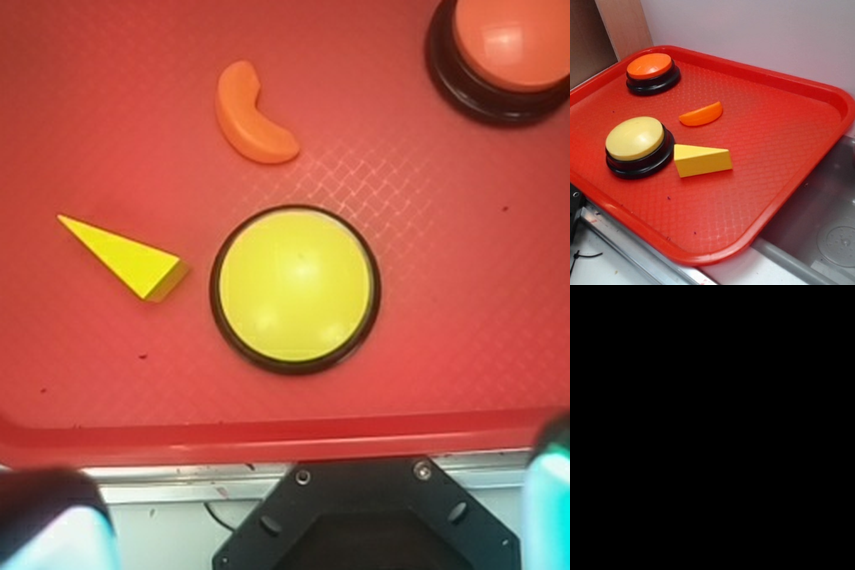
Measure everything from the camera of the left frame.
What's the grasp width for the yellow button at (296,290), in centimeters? Maybe 8.0 cm.
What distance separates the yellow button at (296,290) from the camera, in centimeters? The depth is 25.9 cm.
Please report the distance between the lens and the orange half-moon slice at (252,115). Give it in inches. About 11.2 in.
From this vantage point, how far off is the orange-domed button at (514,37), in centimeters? It's roughly 26.6 cm from the lens.
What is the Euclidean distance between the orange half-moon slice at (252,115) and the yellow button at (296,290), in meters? ~0.097 m
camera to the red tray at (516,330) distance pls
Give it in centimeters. 29.3 cm from the camera.
